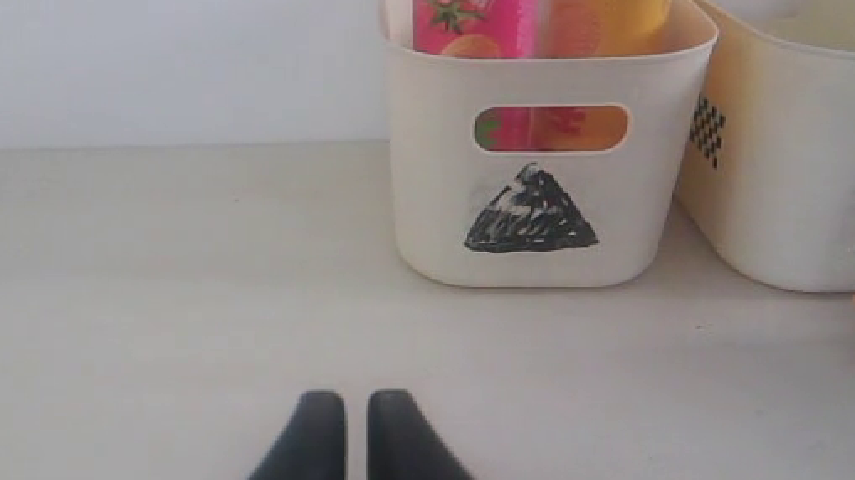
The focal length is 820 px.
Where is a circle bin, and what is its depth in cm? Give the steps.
Pixel: (600, 202)
Endpoints: (389, 119), (682, 150)
Apparent span = √((682 − 389)² + (150 − 119)²) = 295 px
True span ≈ 15.9 cm
Depth = focal length × true span ÷ apparent span = 820 × 15.9 ÷ 295 = 44.2 cm
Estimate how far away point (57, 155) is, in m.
0.69
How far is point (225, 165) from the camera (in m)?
0.66
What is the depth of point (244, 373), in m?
0.43
